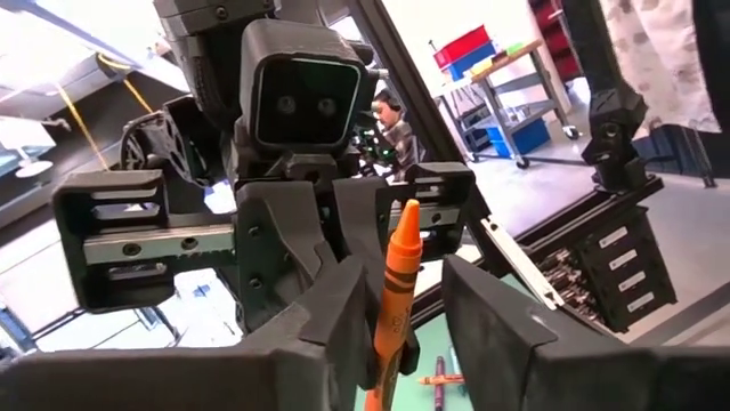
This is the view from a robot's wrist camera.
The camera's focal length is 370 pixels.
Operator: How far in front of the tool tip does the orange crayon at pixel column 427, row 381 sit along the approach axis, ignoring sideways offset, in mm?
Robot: 252 mm.
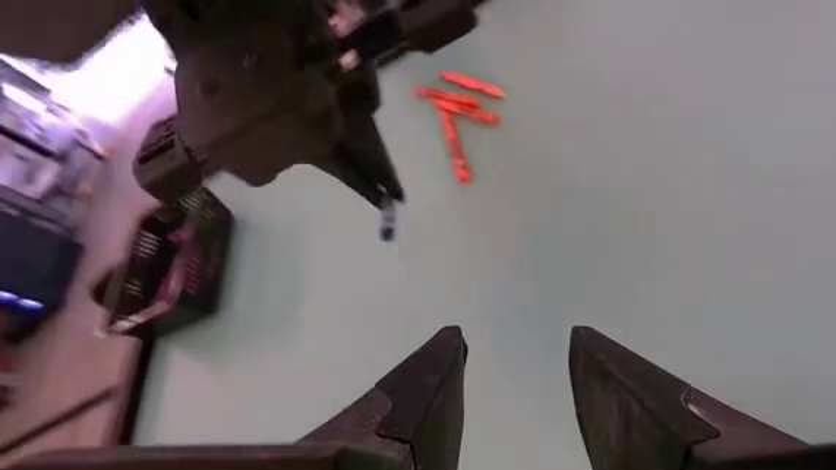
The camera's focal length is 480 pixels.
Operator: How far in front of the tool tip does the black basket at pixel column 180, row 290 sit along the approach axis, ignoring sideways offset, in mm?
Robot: 312 mm.
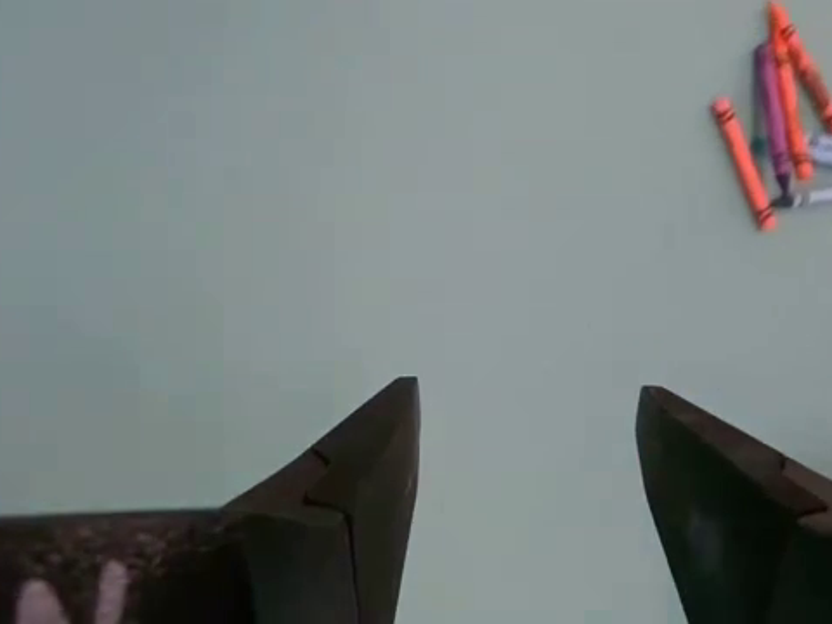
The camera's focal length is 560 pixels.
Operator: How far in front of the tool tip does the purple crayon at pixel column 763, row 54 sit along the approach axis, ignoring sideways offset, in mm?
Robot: 270 mm.
